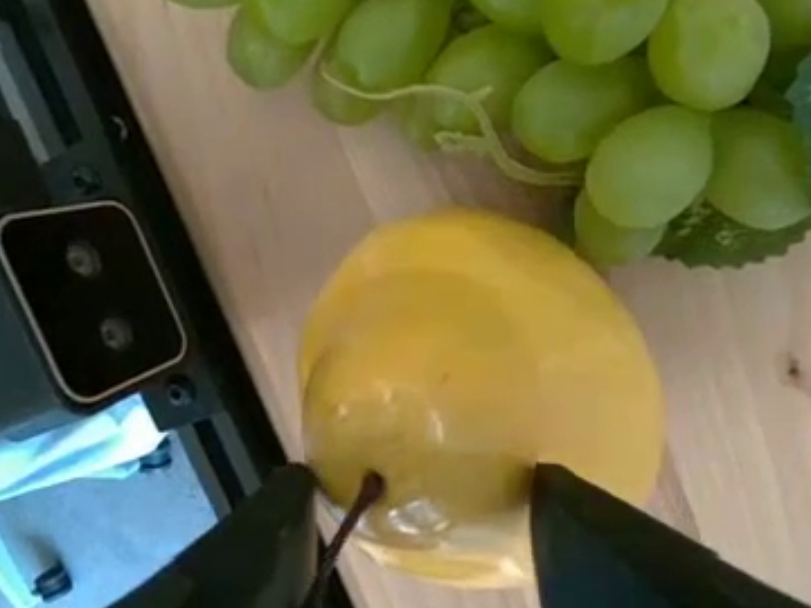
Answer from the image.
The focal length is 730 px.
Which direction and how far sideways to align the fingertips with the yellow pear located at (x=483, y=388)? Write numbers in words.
One centimetre to the right.
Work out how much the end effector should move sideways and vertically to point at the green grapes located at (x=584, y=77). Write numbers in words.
Three centimetres to the right, then six centimetres up.
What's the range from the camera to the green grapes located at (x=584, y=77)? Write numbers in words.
Eleven centimetres.
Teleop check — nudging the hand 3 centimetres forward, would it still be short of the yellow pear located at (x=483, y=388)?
No.
